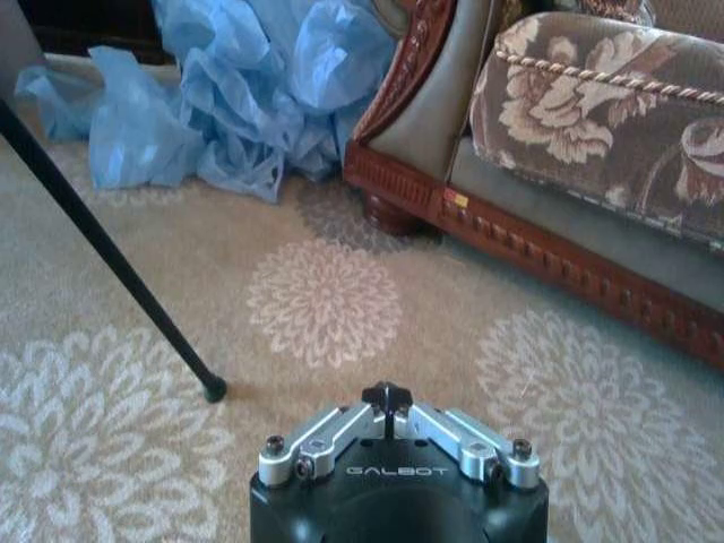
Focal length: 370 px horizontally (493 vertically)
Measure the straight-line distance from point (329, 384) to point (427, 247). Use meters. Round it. 0.45 m
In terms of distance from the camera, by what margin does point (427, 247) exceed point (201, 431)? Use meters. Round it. 0.44 m
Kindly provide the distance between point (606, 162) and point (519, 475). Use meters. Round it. 0.65 m
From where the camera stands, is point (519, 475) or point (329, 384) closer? point (519, 475)
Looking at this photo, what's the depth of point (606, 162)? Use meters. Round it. 0.62 m
